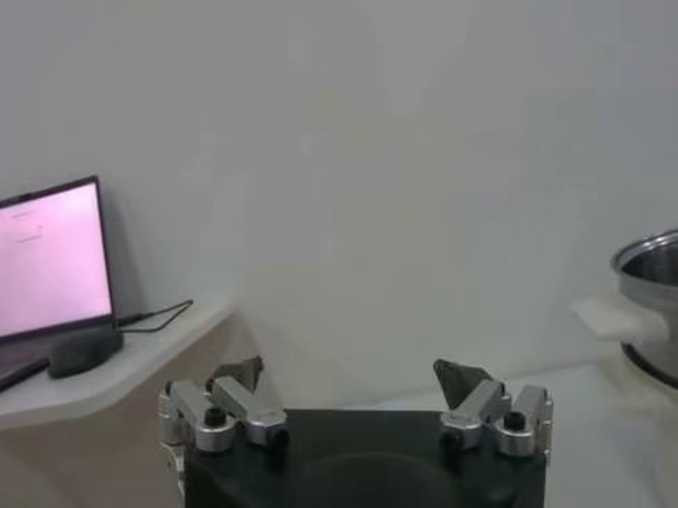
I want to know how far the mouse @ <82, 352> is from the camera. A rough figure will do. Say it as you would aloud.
fifty-one centimetres
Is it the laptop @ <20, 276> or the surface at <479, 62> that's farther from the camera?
the laptop @ <20, 276>
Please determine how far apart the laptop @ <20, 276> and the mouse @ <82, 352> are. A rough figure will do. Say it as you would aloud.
thirty-four centimetres
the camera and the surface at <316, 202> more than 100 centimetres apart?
nope
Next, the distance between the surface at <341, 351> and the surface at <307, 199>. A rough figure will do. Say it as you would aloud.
twenty-five centimetres
